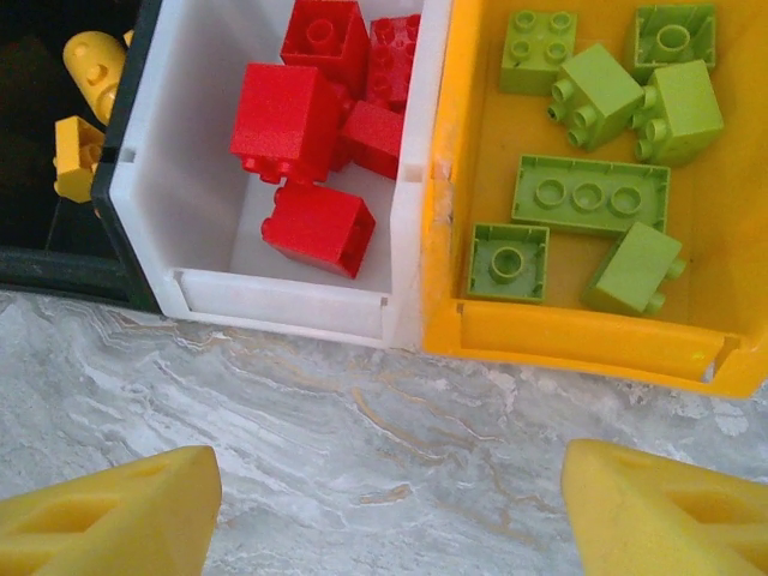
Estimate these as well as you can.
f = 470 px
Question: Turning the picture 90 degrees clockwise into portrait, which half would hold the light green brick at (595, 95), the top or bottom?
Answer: Bottom

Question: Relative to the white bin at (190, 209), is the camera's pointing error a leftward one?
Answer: No

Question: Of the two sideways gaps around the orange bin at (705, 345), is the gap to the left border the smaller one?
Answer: No

